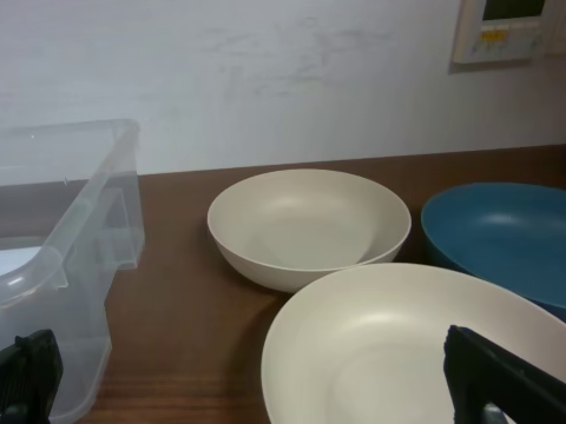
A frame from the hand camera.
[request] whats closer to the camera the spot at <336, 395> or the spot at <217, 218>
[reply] the spot at <336, 395>
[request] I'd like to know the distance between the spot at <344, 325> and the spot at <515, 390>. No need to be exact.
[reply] 9 inches
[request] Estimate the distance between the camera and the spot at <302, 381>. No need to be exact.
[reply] 10 inches
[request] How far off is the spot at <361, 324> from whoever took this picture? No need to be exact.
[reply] 12 inches
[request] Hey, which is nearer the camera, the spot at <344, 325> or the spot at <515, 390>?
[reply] the spot at <515, 390>
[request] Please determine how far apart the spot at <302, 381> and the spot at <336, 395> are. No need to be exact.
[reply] 1 inch
